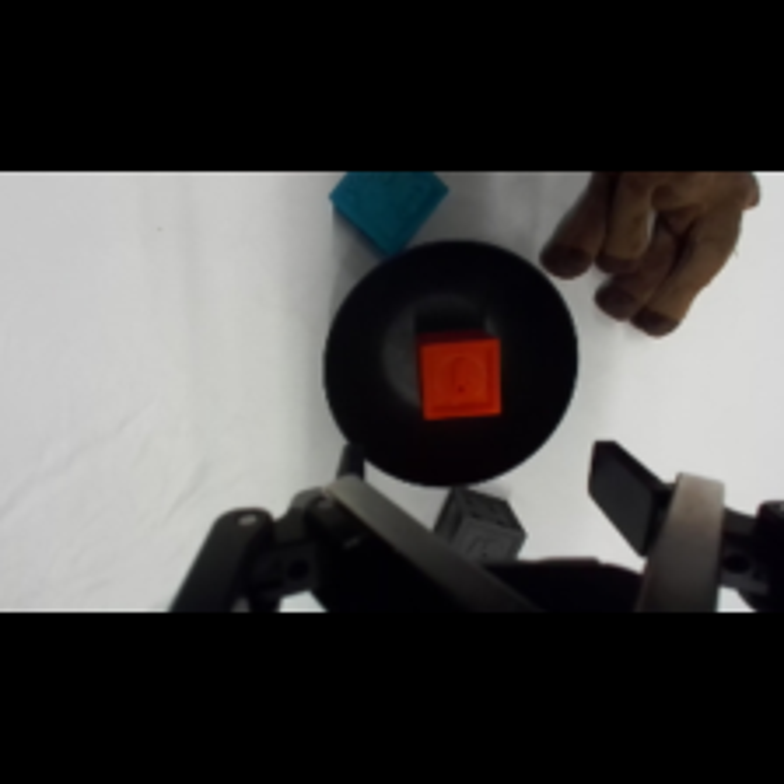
For the red cube, is its width over 2 centimeters?
A: Yes
B: No

A: Yes

What is the distance between the camera and the glossy black bowl?
A: 58 centimeters
B: 19 centimeters
C: 11 centimeters
D: 33 centimeters

D: 33 centimeters

Compute the depth of the red cube in camera coordinates.
A: 8 centimeters
B: 31 centimeters
C: 15 centimeters
D: 61 centimeters

B: 31 centimeters

